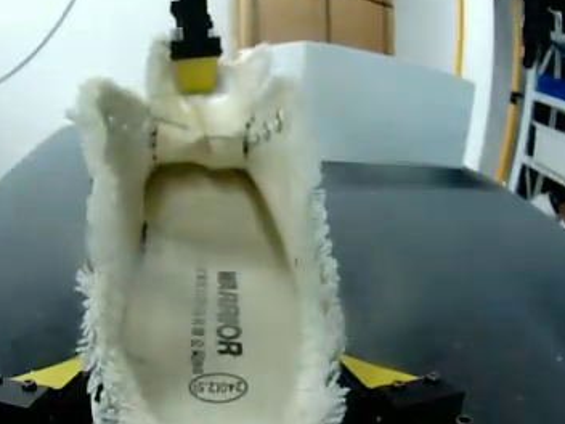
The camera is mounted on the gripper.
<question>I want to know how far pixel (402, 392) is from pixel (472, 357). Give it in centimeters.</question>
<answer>9.3 cm</answer>
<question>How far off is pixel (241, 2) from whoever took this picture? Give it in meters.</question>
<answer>1.266 m</answer>
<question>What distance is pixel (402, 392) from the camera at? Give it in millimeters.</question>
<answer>74 mm</answer>
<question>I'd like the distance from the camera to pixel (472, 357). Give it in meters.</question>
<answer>0.137 m</answer>
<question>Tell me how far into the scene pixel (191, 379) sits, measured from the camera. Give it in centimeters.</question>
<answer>9.3 cm</answer>
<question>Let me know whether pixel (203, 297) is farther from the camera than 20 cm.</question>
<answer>nope</answer>
